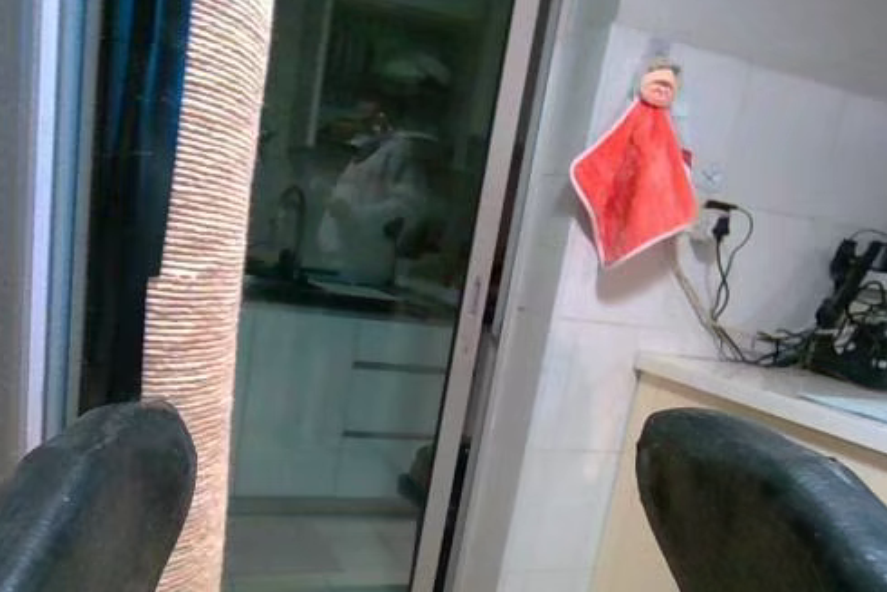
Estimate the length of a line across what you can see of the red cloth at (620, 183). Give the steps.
True size ≈ 17.0 cm
Opposite edges: (582, 197), (684, 161)
Apparent size = √((684 − 582)² + (197 − 161)²) = 108 px
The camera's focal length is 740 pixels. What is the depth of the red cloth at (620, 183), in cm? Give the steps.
Distance from the camera = focal length × true size ÷ apparent size = 740 × 17.0 ÷ 108 = 116.5 cm
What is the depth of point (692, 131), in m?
1.226
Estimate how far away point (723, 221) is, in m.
1.272
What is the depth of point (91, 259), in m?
0.143
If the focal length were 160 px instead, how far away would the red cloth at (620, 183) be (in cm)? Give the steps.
Distance from the camera = focal length × true size ÷ apparent size = 160 × 17.0 ÷ 108 = 25.2 cm
